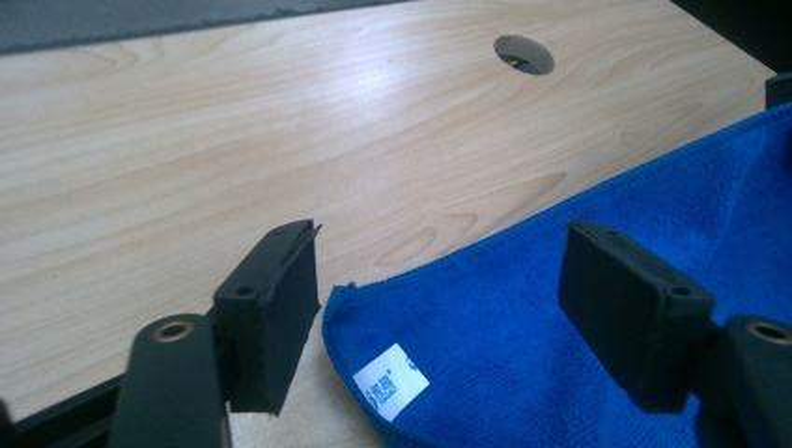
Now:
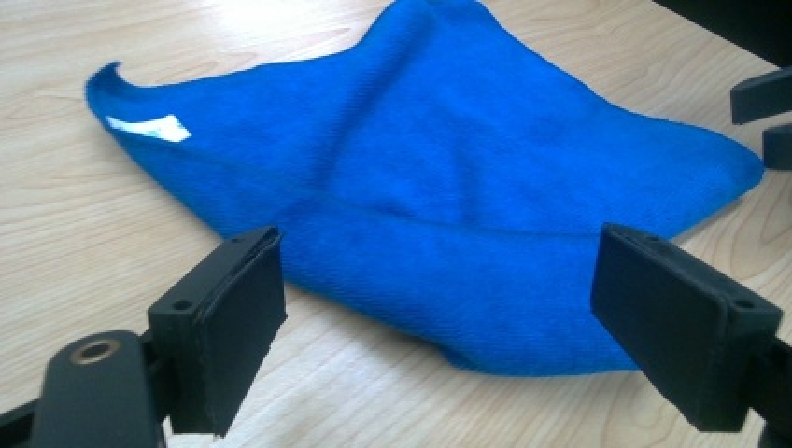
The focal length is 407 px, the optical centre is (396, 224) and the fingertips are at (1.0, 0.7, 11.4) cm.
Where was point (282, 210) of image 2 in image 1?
out of view
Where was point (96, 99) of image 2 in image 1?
[330, 337]
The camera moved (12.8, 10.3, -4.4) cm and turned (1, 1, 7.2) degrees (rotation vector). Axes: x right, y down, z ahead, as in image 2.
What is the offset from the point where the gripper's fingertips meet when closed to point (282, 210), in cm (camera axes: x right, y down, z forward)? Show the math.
Match in image 1: out of view, so can't triangulate
Depth ≈ 17.0 cm
Right of the camera = (x − centre x) × depth ÷ focal length = (282 − 396) × 17.0 ÷ 407 = -4.8 cm
Down from the camera = (y − centre y) × depth ÷ focal length = (210 − 224) × 17.0 ÷ 407 = -0.6 cm
From the fingertips = (right, down, depth) − fingertips = (-4.8, -0.6, 17.0) − (1.0, 0.7, 11.4) = (-5.8, -1.3, 5.6) cm
Is that point where the fingertips would close? no
